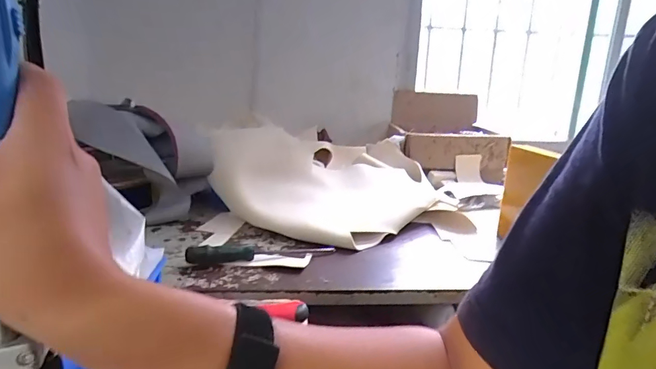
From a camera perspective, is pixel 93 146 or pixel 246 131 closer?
pixel 93 146

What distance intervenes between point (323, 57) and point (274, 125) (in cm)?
23.4

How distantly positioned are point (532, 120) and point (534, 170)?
799 mm

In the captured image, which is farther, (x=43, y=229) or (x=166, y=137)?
(x=166, y=137)

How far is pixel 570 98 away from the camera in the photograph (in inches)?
60.57

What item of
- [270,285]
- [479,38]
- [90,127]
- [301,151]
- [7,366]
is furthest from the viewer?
[479,38]

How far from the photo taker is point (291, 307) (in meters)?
0.542

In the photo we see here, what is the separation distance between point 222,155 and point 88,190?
0.705m

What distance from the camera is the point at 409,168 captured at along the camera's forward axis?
112.9 centimetres

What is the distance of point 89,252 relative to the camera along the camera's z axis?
0.640 ft

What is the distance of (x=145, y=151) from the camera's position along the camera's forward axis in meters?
0.795

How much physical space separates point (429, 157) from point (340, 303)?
0.658 metres

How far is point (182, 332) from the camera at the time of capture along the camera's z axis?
202mm

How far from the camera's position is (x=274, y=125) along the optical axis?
1.188 meters

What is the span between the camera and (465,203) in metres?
1.027

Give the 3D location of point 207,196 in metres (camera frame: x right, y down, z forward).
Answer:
(-0.262, 0.025, 0.899)

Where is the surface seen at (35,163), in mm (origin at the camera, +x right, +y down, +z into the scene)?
(-134, -10, 189)

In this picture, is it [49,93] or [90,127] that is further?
[90,127]

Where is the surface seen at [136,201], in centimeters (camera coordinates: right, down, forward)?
(-38.6, 3.4, 83.6)

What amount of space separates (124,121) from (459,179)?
2.828ft

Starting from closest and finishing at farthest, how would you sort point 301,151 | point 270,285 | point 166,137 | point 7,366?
1. point 7,366
2. point 270,285
3. point 166,137
4. point 301,151

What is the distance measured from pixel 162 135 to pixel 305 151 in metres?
0.364

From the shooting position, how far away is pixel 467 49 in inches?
57.38
